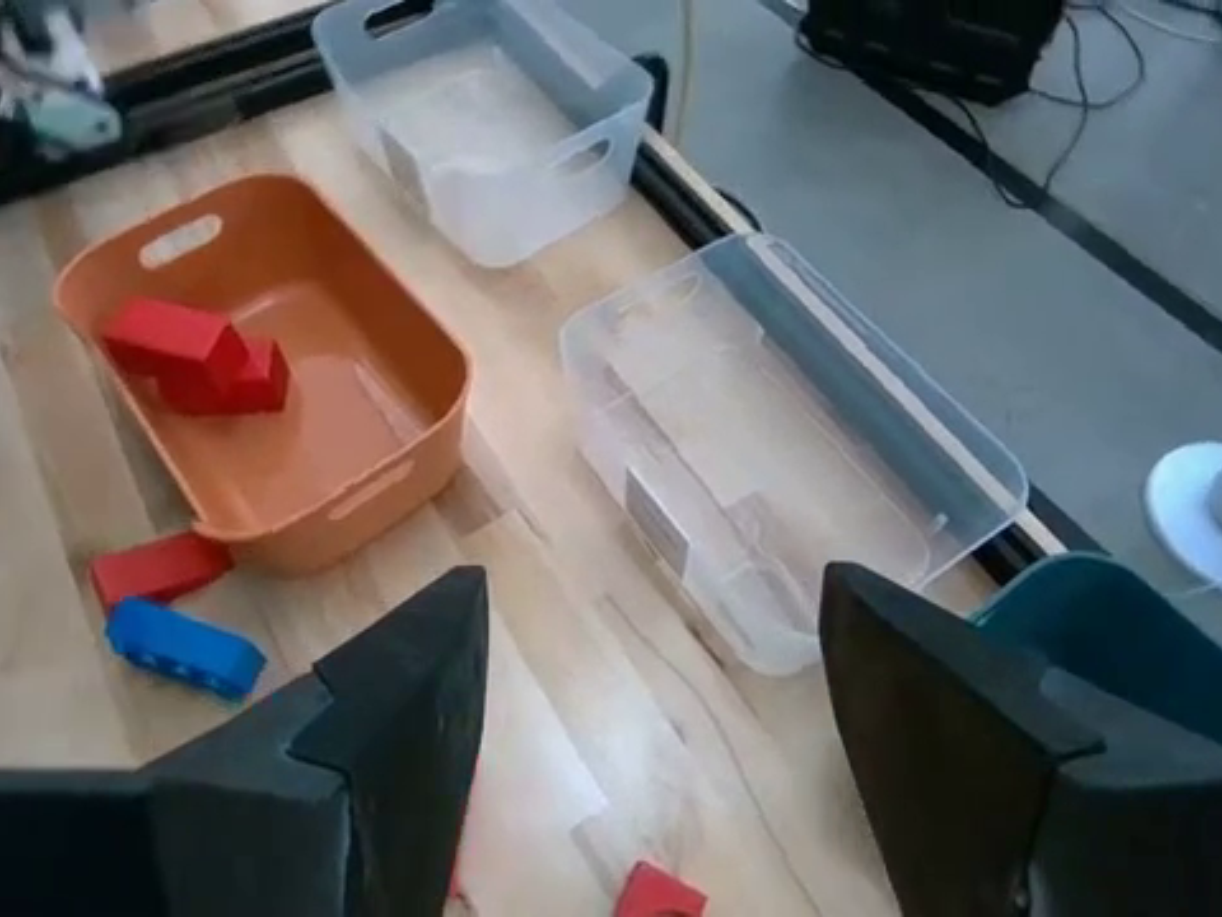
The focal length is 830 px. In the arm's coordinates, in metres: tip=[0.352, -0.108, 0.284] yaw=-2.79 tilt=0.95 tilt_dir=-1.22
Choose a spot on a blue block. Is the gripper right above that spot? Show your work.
Blue block: at (182, 648)
Where the gripper would land: (594, 881)
Offset right in the image ≈ -0.183 m
Offset up in the image ≈ 0.088 m
Image right, in the arm's axes = (cos(yaw), sin(yaw)) = (cos(-2.79), sin(-2.79)) = (-0.939, -0.344)
Image up, in the arm's axes = (-sin(yaw), cos(yaw)) = (0.344, -0.939)
Move = offset right * image right + offset up * image up = -0.183 * (-0.939, -0.344) + 0.088 * (0.344, -0.939) = (0.202, -0.020) m
Goal = tip + move = (0.352, -0.108) + (0.202, -0.020) = (0.554, -0.128) m
Distance to move = sqrt(0.202^2 + (-0.020)^2) = 0.203 m
Lined up (within 0.02 m)? 0.203 >= 0.02, so no
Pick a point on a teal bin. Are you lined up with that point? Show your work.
Teal bin: at (1121, 666)
Where the gripper would land: (594, 881)
Offset right in the image ≈ 0.234 m
Offset up in the image ≈ 0.079 m
Image right, in the arm's axes = (cos(yaw), sin(yaw)) = (cos(-2.79), sin(-2.79)) = (-0.939, -0.344)
Image up, in the arm's axes = (-sin(yaw), cos(yaw)) = (0.344, -0.939)
Move = offset right * image right + offset up * image up = 0.234 * (-0.939, -0.344) + 0.079 * (0.344, -0.939) = (-0.193, -0.155) m
Goal = tip + move = (0.352, -0.108) + (-0.193, -0.155) = (0.159, -0.263) m
Distance to move = sqrt((-0.193)^2 + (-0.155)^2) = 0.248 m
Lined up (within 0.02 m)? 0.248 >= 0.02, so no
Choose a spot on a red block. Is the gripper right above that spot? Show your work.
Red block: at (159, 566)
Where the gripper would land: (594, 881)
Offset right in the image ≈ -0.212 m
Offset up in the image ≈ 0.135 m
Image right, in the arm's axes = (cos(yaw), sin(yaw)) = (cos(-2.79), sin(-2.79)) = (-0.939, -0.344)
Image up, in the arm's axes = (-sin(yaw), cos(yaw)) = (0.344, -0.939)
Move = offset right * image right + offset up * image up = -0.212 * (-0.939, -0.344) + 0.135 * (0.344, -0.939) = (0.246, -0.054) m
Goal = tip + move = (0.352, -0.108) + (0.246, -0.054) = (0.598, -0.162) m
Distance to move = sqrt(0.246^2 + (-0.054)^2) = 0.252 m
Lined up (within 0.02 m)? 0.252 >= 0.02, so no
